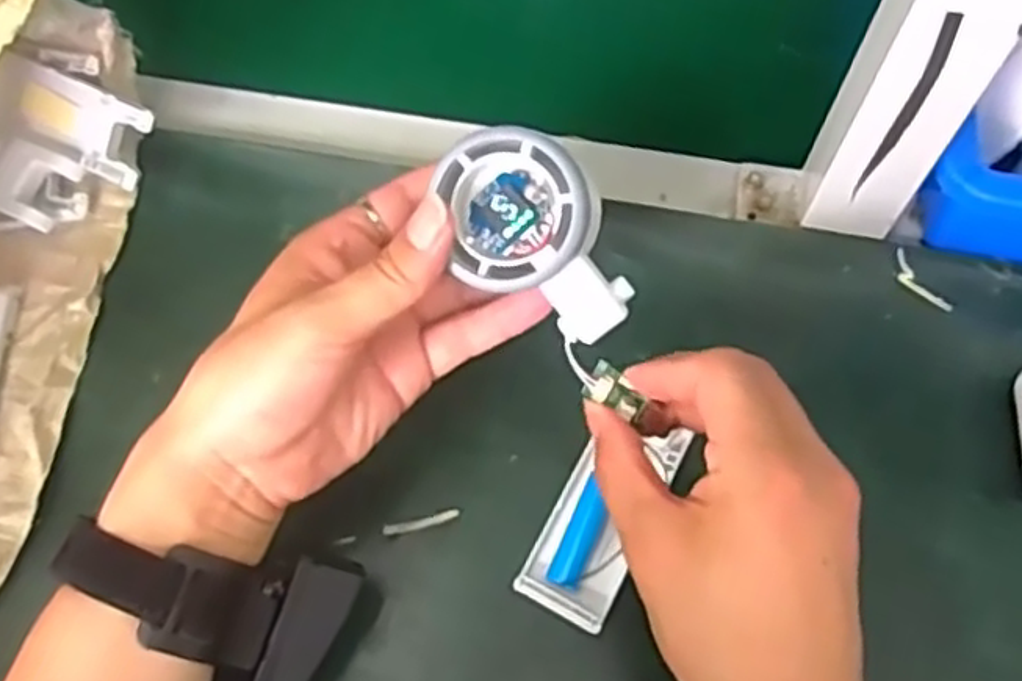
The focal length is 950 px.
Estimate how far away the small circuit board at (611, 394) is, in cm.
36.6
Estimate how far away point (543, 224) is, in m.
0.326
